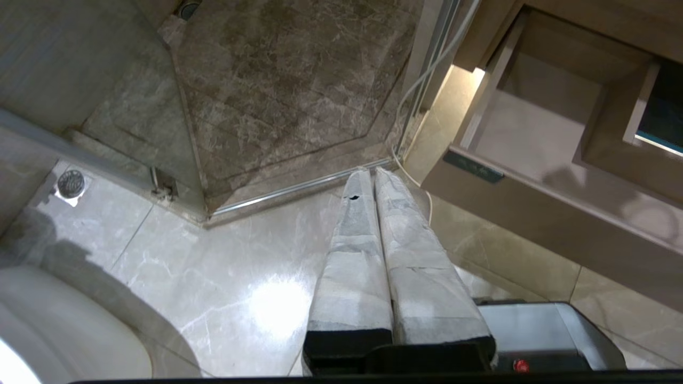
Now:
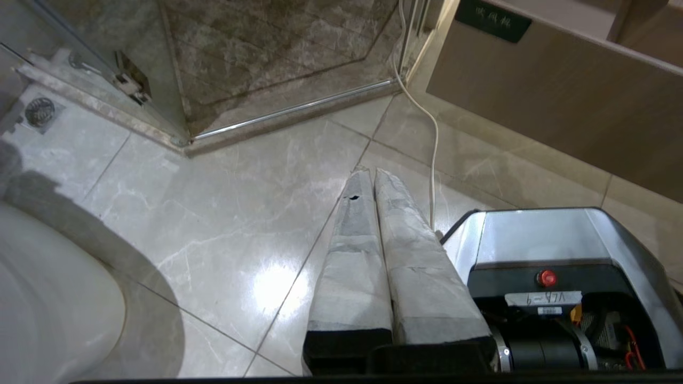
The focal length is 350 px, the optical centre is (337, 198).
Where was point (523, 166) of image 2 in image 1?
[507, 238]
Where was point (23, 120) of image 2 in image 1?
[56, 191]
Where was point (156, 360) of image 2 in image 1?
out of view
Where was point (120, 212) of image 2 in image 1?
[145, 280]
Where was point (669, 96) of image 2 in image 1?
[615, 236]
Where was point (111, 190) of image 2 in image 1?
[137, 260]
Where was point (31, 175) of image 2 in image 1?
[65, 244]
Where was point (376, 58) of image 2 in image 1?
[376, 135]
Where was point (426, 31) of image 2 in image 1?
[422, 111]
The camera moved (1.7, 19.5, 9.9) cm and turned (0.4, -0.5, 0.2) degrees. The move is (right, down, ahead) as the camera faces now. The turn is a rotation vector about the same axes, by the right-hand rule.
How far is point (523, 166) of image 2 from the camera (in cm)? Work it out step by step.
Same point in image 1: (507, 238)
Lens distortion: small
Without the rotation = (507, 238) rotated by (-0.4, 0.5, -0.2) degrees = (511, 240)
Parallax in y = 240 - 166 = 74 px
Pixels from centre = 240 - 198 = 42 px
Depth = (focal length · move down - pixels from centre · move ahead) / parallax = (350 · 19.5 - 42 · 9.9) / 74 = (6825 - 415.8) / 74 = 6409.2 / 74 = 86.6 cm
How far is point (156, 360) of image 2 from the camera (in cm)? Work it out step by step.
Same point in image 1: out of view, so can't triangulate
Estimated depth ≈ 75.9 cm
